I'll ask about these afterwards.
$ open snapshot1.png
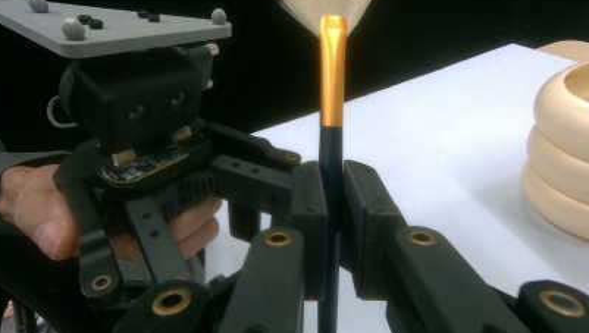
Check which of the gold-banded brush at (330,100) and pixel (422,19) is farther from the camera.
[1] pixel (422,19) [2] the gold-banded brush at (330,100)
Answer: [1]
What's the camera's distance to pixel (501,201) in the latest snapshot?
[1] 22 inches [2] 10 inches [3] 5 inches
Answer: [2]
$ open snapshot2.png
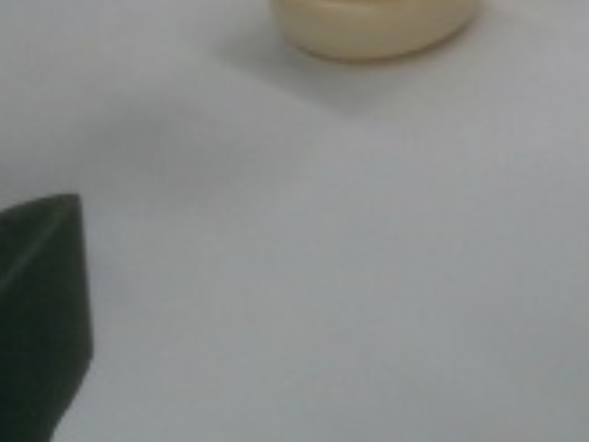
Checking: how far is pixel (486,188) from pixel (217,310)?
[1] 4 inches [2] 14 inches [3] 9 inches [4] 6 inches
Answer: [1]
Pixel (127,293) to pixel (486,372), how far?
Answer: 5 inches.
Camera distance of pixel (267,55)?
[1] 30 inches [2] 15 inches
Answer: [2]
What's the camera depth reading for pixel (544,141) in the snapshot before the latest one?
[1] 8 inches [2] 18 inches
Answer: [1]
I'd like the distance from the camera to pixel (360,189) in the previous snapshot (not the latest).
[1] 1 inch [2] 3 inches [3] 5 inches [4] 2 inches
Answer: [2]
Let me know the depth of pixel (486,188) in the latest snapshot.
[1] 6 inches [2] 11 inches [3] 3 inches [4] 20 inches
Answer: [2]
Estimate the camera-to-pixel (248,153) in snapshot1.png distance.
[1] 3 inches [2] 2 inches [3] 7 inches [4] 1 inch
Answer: [3]
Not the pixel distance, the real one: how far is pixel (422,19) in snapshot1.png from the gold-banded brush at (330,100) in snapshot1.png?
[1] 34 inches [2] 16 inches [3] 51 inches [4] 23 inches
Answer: [4]
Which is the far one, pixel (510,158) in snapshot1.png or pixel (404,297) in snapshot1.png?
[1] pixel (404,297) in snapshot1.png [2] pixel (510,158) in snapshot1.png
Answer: [2]
